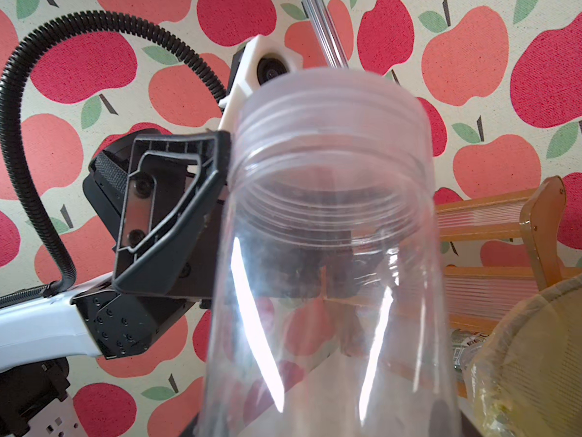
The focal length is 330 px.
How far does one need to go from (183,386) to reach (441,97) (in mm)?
846

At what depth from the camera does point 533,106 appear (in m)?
0.502

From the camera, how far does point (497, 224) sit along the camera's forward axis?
36.0 cm

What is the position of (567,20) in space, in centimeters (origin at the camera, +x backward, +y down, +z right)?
(-42.4, -25.4, 38.3)

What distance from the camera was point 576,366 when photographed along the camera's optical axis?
0.248 meters

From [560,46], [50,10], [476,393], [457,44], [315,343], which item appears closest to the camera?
[315,343]

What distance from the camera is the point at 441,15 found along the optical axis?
1.947 ft

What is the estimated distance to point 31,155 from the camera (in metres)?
0.706

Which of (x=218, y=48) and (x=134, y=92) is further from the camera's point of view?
(x=218, y=48)

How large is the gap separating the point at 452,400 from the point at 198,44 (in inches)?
34.22

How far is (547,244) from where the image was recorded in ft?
1.069

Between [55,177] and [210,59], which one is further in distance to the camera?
[210,59]

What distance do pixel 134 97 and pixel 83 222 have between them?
0.880 feet

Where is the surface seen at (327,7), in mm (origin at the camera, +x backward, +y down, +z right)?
(-866, -507, 100)

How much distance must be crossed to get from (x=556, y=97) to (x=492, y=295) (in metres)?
0.299

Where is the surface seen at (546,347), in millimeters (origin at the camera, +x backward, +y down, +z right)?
(-243, 99, 210)

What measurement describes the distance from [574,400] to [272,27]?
885mm

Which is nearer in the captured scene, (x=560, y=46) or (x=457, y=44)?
(x=560, y=46)

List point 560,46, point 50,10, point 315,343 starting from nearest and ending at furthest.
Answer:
point 315,343 < point 560,46 < point 50,10

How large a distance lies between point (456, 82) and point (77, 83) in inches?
29.85

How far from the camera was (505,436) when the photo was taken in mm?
177

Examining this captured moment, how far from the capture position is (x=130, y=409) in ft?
2.518

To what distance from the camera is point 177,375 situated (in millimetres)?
795
